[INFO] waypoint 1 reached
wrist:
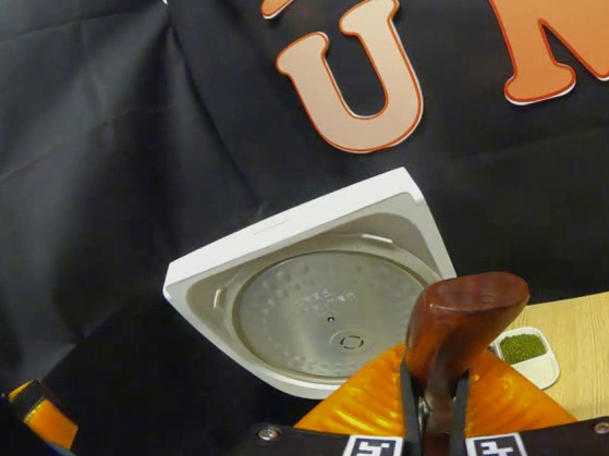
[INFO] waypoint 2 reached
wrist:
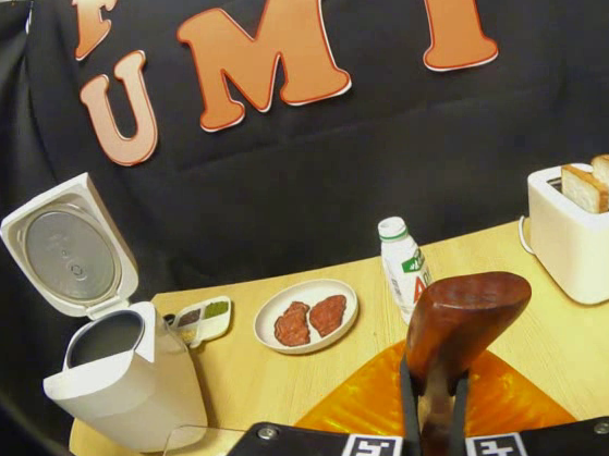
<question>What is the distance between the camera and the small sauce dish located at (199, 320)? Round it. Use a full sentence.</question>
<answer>Looking through the camera, the small sauce dish located at (199, 320) is about 0.73 m away.</answer>
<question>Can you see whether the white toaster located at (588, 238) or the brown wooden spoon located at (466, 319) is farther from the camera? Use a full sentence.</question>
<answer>Between the white toaster located at (588, 238) and the brown wooden spoon located at (466, 319), the greater distance from the camera belongs to the white toaster.</answer>
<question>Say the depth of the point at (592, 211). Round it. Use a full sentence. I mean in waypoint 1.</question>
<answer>The distance from the camera to the point at (592, 211) is 0.44 m.</answer>
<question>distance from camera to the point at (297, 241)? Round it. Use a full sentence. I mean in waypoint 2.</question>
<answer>The point at (297, 241) is at a depth of 0.85 m.</answer>
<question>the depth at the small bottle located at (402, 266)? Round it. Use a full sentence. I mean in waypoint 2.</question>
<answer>From the lens, the small bottle located at (402, 266) is about 0.43 m away.</answer>
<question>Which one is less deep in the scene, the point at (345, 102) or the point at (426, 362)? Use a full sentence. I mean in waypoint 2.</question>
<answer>Between the point at (426, 362) and the point at (345, 102), the nearer to the camera turns out to be the point at (426, 362).</answer>
